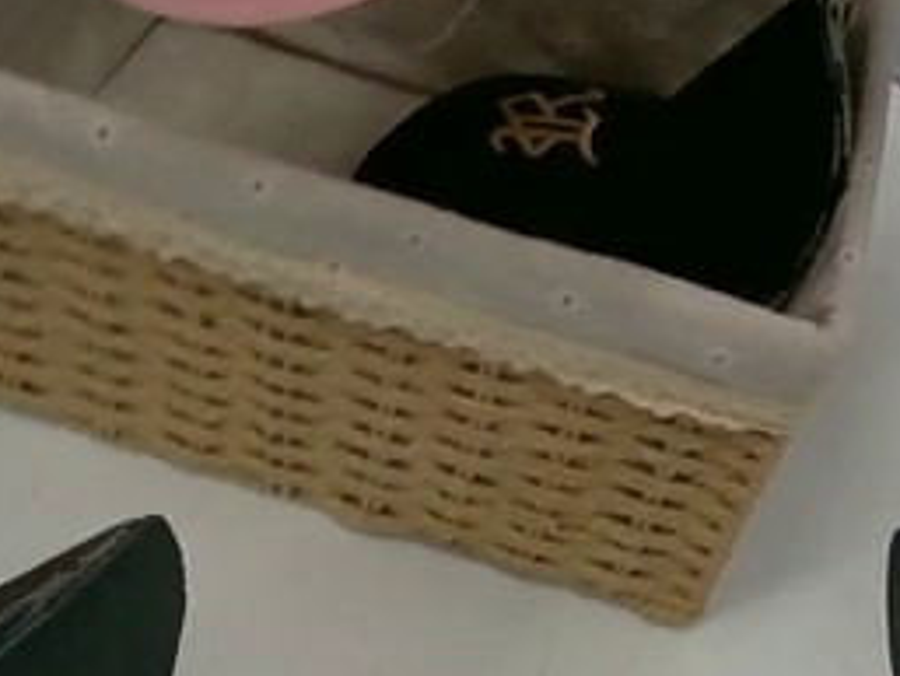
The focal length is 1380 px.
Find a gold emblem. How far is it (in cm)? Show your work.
Pixel: (541, 120)
Edges: (506, 122), (597, 128)
Apparent size = sqrt((597 - 506)^2 + (128 - 122)^2) = 91 px
Actual size ≈ 3.3 cm
Distance = focal length * actual size / apparent size = 1380 * 3.3 / 91 = 50.0 cm
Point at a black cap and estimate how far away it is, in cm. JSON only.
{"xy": [712, 183], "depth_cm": 48.1}
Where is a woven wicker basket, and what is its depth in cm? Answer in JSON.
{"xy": [96, 218], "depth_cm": 42.5}
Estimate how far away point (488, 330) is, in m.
0.420
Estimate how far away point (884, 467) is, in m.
0.611
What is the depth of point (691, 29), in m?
0.602
